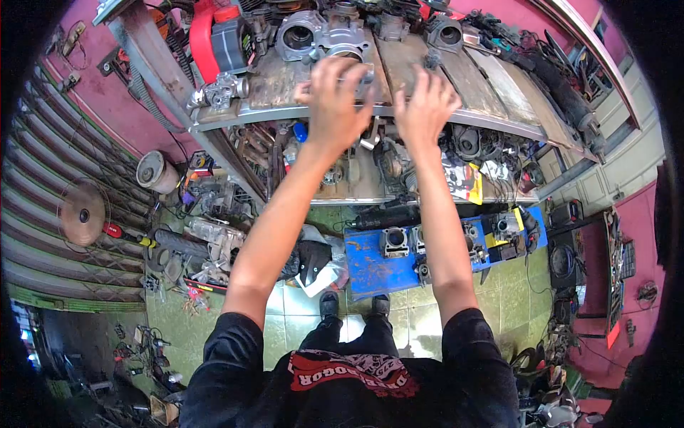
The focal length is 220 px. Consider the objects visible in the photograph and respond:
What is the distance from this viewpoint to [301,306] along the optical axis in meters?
1.328

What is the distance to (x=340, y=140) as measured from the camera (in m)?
0.306

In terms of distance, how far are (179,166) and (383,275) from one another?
172.3 cm

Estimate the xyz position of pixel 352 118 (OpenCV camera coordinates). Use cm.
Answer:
(2.3, -13.3, 28.5)

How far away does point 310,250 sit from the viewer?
122.3 cm

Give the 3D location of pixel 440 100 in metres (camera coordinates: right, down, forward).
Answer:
(0.169, -0.185, 0.291)

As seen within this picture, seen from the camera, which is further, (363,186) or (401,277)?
(363,186)

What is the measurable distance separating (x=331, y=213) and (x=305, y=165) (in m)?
1.137

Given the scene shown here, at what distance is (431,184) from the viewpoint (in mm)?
337

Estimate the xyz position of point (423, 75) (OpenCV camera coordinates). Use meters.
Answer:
(0.136, -0.216, 0.271)

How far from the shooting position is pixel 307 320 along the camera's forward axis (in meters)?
1.247

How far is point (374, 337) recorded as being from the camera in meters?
0.721

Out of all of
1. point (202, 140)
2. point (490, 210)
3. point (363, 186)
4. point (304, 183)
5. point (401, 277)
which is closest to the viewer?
point (304, 183)

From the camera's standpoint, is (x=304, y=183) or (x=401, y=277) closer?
(x=304, y=183)

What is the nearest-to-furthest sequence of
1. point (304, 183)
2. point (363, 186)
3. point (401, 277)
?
point (304, 183), point (401, 277), point (363, 186)

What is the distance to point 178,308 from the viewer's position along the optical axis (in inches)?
49.92

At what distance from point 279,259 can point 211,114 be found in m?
0.337

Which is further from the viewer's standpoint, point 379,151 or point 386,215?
point 386,215

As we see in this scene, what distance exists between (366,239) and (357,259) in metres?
0.094

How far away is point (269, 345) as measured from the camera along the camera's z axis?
4.046 ft

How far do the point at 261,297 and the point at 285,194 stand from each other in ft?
0.523

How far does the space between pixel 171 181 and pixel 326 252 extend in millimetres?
1359

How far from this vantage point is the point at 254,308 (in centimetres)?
27.9
